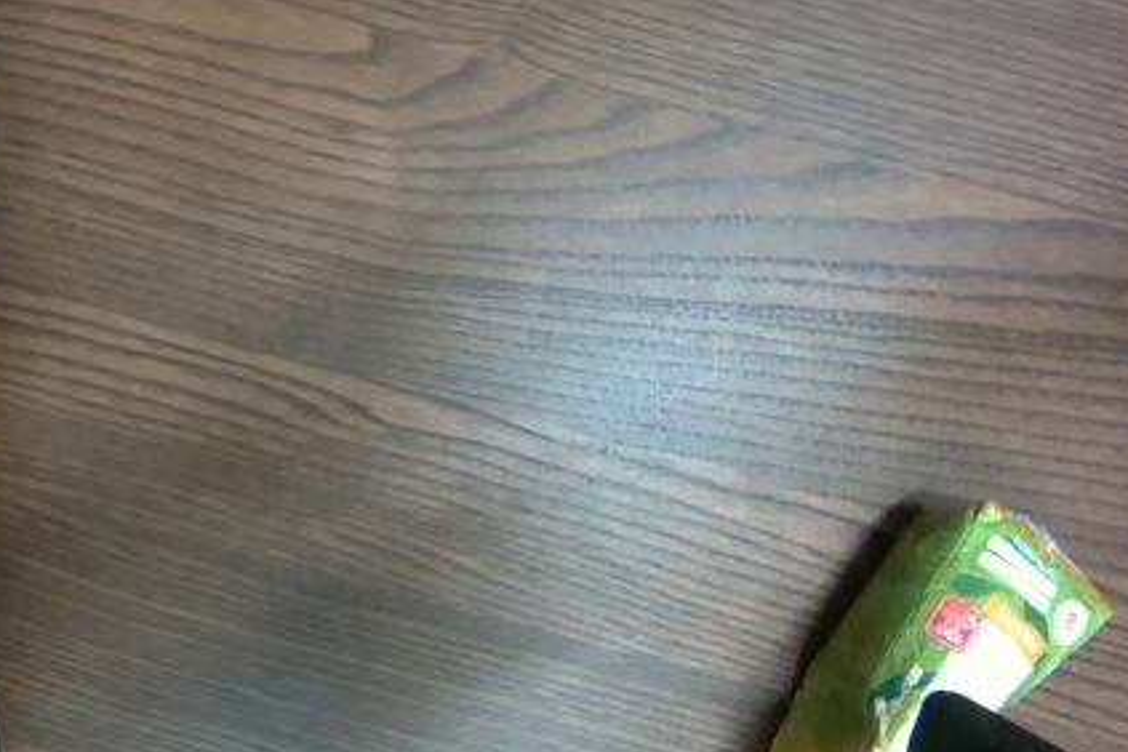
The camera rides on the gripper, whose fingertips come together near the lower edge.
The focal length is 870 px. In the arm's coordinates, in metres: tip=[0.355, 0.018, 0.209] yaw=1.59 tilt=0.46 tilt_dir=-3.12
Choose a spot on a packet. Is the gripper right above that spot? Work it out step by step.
Packet: at (977, 609)
Going straight down, the gripper lands at: (437, 530)
Error right in the picture ≈ 0.166 m
Error up in the picture ≈ -0.018 m
Picture right, in the arm's axes = (cos(yaw), sin(yaw)) = (cos(1.59), sin(1.59)) = (-0.019, 1.000)
Picture up, in the arm's axes = (-sin(yaw), cos(yaw)) = (-1.000, -0.019)
Move = error right · picture right + error up · picture up = 0.166 · (-0.019, 1.000) + (-0.018) · (-1.000, -0.019) = (0.015, 0.166) m
New position = tip + move = (0.355, 0.018) + (0.015, 0.166) = (0.370, 0.184) m
Length of the move = √(0.015² + 0.166²) = 0.167 m
Lined up (within 0.02 m)? 0.167 ≥ 0.02, so no
